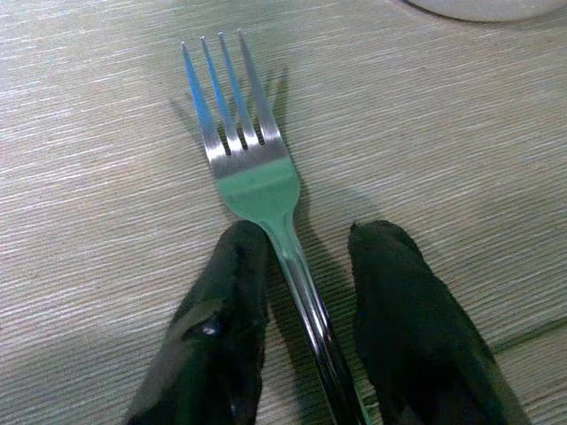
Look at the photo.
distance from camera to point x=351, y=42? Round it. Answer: ~6 in
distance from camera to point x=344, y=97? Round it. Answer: ~5 in
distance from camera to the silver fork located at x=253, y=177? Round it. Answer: ~4 in
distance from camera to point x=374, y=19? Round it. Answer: ~6 in
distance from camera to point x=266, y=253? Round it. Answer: ~4 in
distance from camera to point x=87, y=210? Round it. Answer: ~4 in
